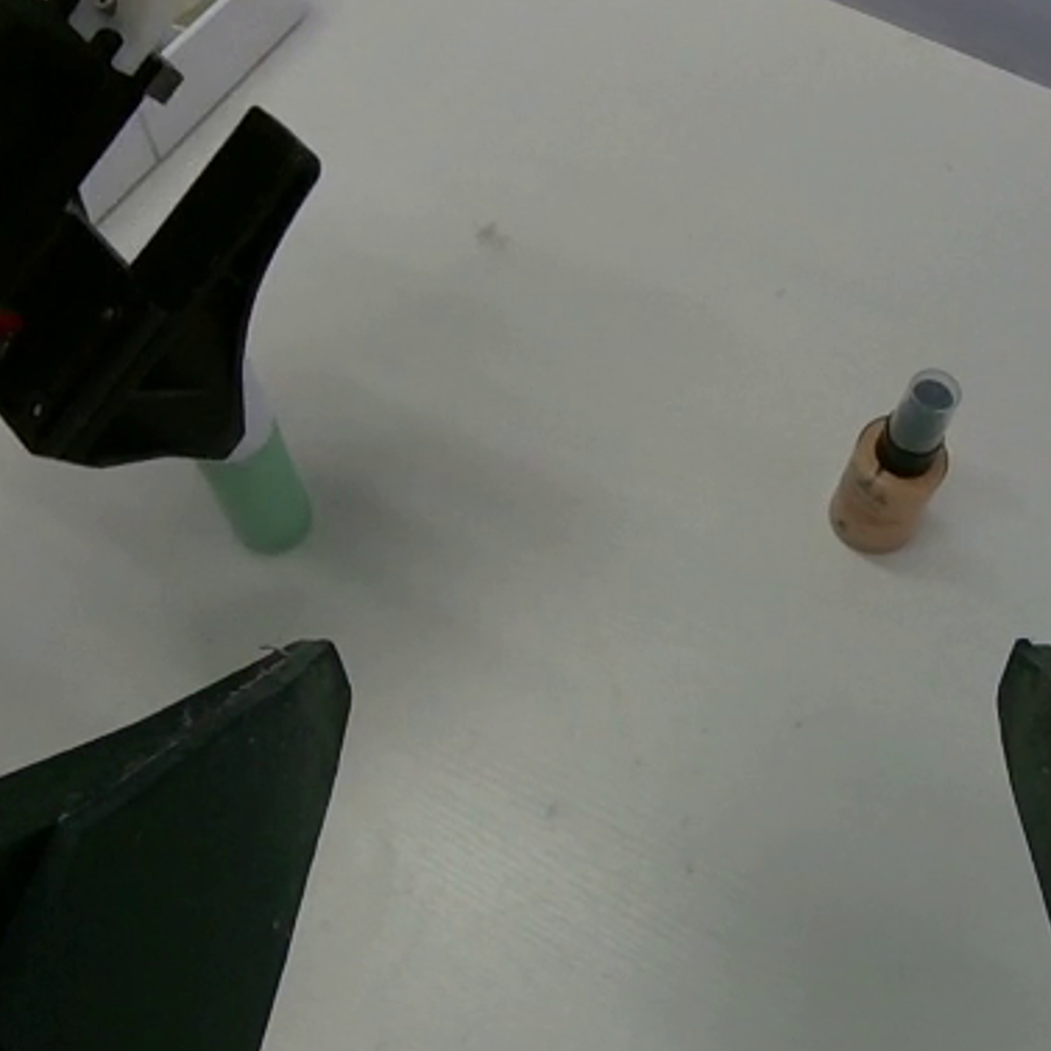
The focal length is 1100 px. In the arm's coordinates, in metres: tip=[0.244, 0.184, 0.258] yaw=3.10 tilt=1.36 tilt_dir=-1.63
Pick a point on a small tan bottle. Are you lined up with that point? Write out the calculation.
Small tan bottle: pixel (893, 472)
Going straight down, the gripper lands at: (608, 941)
Offset right in the image ~ 0.101 m
Offset up in the image ~ 0.162 m
Image right, in the arm's axes = (cos(yaw), sin(yaw)) = (cos(3.10), sin(3.10)) = (-0.999, 0.042)
Image up, in the arm's axes = (-sin(yaw), cos(yaw)) = (-0.042, -0.999)
Move = offset right * image right + offset up * image up = 0.101 * (-0.999, 0.042) + 0.162 * (-0.042, -0.999) = (-0.108, -0.158) m
Target = tip + move = (0.244, 0.184) + (-0.108, -0.158) = (0.136, 0.026) m
Distance to move = sqrt((-0.108)**2 + (-0.158)**2) = 0.191 m
Lined up (within 0.02 m)? 0.191 >= 0.02, so no
